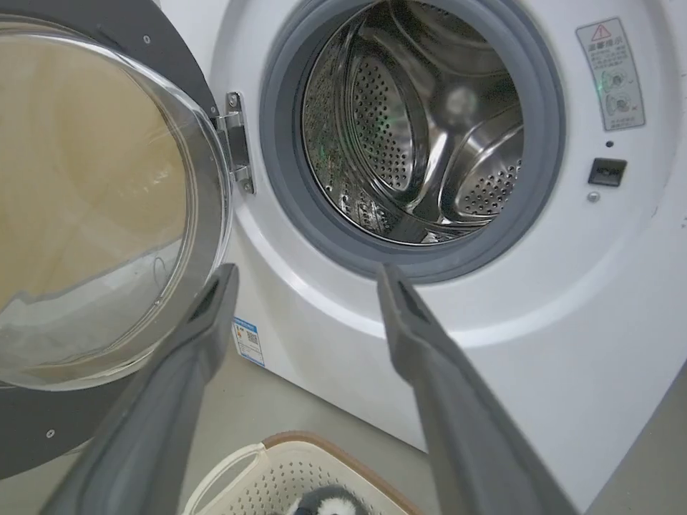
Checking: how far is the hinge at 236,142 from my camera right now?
Its depth is about 471 mm.
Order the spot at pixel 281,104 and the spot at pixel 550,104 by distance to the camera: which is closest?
Looks like the spot at pixel 550,104.
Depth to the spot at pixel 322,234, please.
About 489 mm.
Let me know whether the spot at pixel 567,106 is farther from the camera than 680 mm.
no
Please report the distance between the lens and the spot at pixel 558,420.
411 mm, roughly.
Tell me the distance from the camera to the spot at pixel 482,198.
Maybe 709 mm.
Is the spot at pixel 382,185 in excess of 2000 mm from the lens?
no
